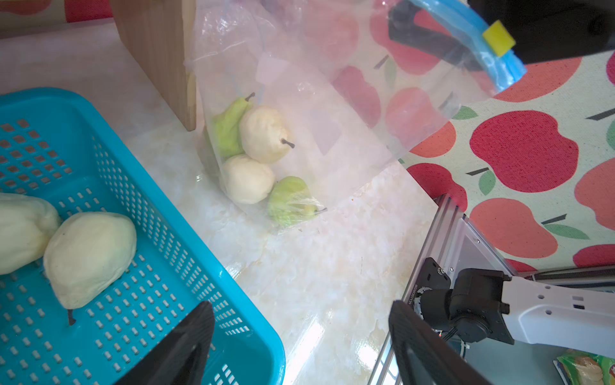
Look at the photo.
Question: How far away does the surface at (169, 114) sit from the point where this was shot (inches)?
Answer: It's 14 in away.

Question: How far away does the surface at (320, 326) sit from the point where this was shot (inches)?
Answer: It's 13 in away.

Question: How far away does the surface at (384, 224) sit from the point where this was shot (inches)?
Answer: It's 18 in away.

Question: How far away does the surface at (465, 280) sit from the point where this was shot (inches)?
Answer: It's 13 in away.

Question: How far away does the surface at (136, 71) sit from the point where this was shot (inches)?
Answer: It's 14 in away.

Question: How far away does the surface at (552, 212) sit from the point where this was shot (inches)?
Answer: It's 19 in away.

